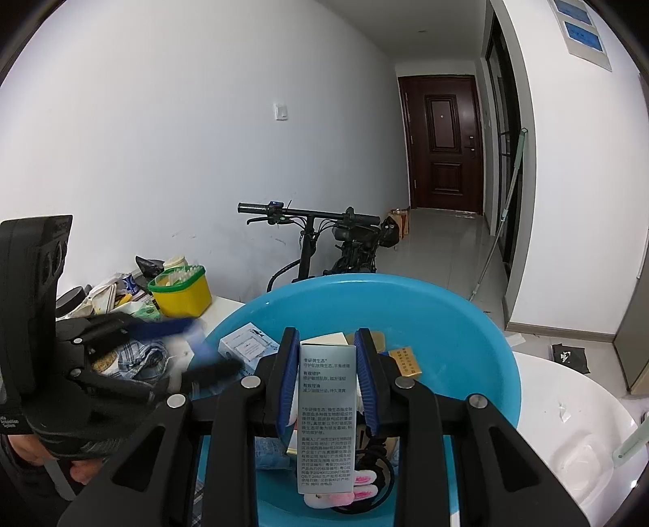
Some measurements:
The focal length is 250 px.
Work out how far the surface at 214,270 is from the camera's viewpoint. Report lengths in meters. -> The camera is 0.943 m from the surface at 214,270.
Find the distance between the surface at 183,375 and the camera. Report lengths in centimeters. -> Depth: 10.6 cm.
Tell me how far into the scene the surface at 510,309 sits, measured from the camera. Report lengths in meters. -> It's 1.204 m away.
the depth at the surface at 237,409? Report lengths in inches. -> I'd estimate 2.5 in.
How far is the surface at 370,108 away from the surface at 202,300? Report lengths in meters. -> Best guess: 2.443 m.
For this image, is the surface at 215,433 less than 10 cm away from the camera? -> Yes
